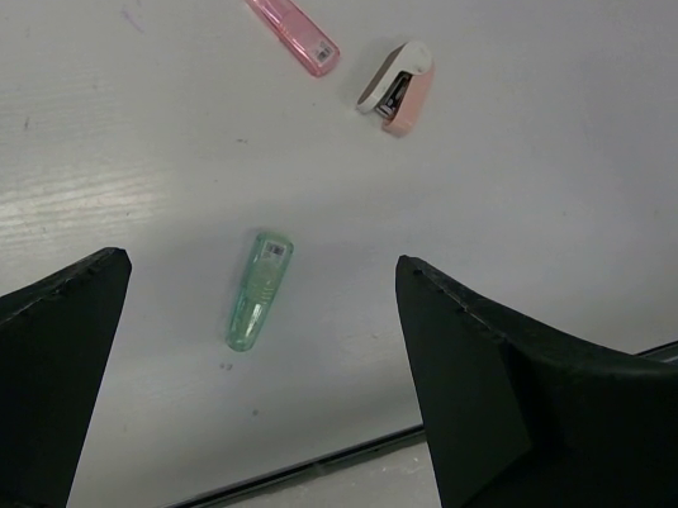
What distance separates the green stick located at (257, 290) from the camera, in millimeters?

Approx. 344 millimeters.

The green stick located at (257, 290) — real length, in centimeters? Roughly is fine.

Approx. 9 centimeters.

